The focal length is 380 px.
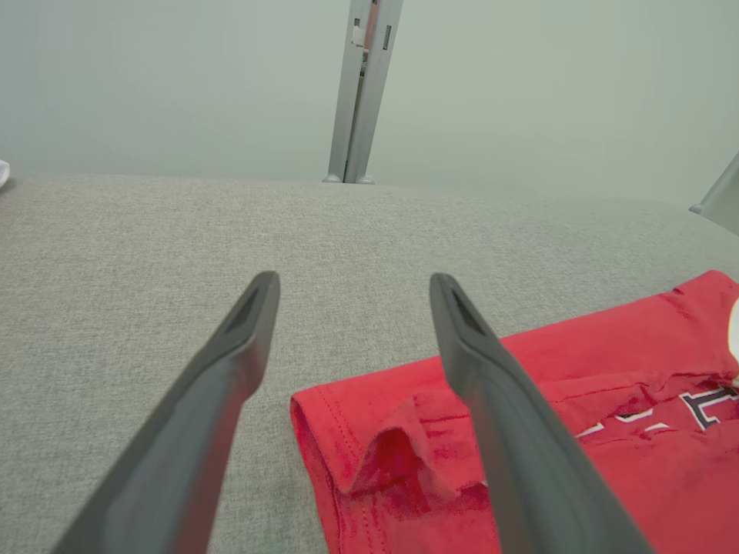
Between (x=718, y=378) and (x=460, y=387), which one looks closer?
(x=460, y=387)

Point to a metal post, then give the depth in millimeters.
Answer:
(368, 95), 637 millimeters

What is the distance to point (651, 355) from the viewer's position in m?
0.254

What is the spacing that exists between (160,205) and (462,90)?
0.572 metres

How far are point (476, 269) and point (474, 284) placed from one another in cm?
2.1

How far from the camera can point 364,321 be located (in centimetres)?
24.3

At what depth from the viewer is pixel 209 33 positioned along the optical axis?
0.513 m

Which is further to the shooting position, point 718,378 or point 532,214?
point 532,214

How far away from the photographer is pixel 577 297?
31.0 cm

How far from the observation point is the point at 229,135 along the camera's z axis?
614mm

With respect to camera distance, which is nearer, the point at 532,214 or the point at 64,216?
the point at 64,216

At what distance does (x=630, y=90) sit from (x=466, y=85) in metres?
0.357

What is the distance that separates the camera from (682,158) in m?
0.906

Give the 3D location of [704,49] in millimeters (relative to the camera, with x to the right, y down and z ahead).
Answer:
(660, -447, 732)

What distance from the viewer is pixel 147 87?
534mm

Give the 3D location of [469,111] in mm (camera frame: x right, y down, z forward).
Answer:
(185, -309, 702)

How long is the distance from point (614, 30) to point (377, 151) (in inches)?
18.49

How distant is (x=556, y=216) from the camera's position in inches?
17.36
